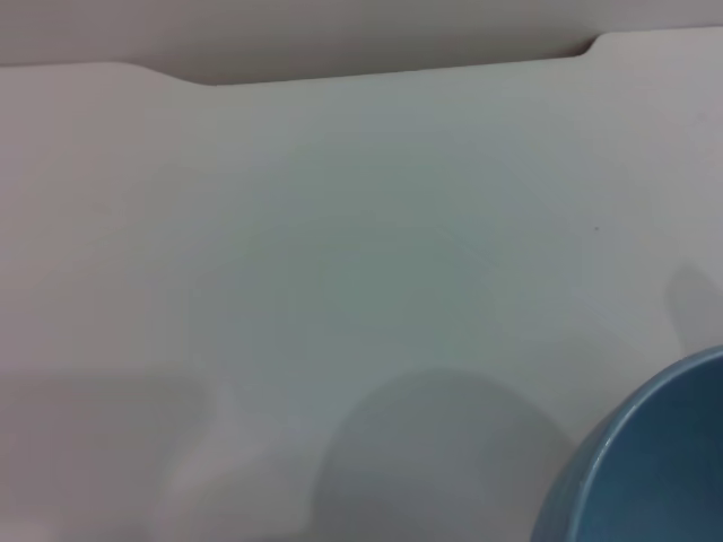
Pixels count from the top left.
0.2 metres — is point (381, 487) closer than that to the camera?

No.

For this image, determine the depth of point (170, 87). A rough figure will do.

0.37 metres.

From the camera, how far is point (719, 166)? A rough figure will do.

0.50 metres.

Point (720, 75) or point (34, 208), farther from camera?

Point (720, 75).

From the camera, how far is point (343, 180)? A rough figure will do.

0.37 metres.

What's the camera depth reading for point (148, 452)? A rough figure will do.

0.26 metres.

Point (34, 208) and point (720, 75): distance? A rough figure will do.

0.53 metres.

